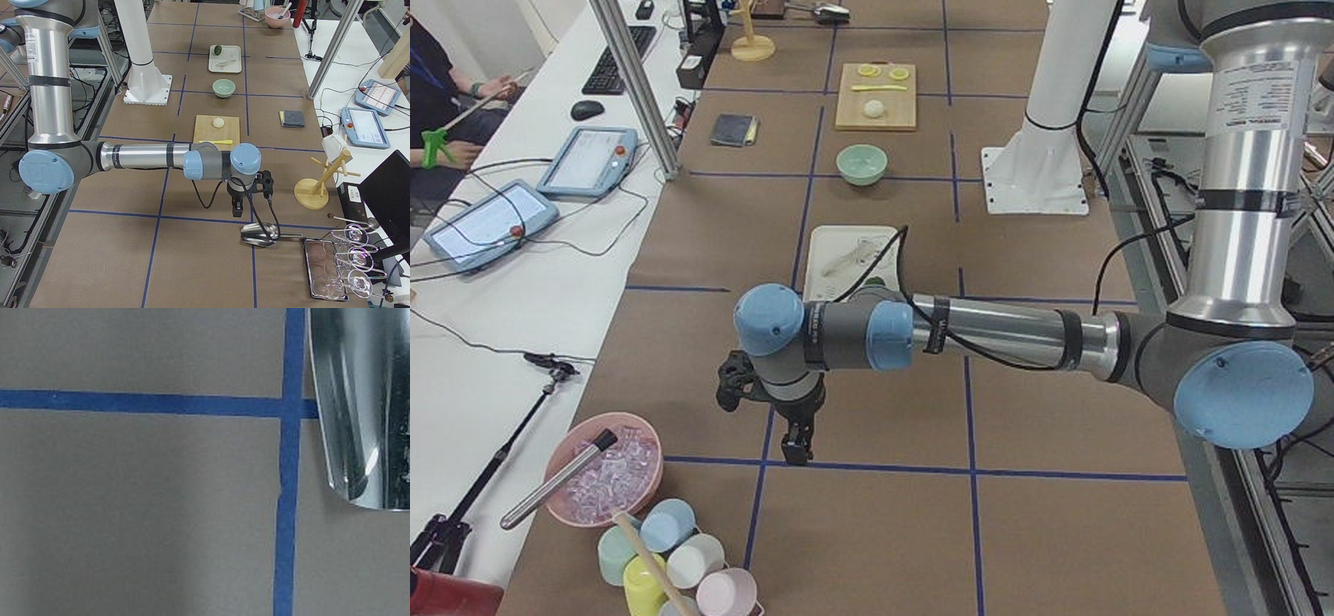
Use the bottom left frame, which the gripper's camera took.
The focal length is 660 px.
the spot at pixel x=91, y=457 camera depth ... 34.7 cm
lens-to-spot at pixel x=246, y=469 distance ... 34.1 cm
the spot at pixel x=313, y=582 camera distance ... 34.1 cm
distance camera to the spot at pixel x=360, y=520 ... 33.7 cm
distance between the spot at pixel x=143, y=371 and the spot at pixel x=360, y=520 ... 13.4 cm
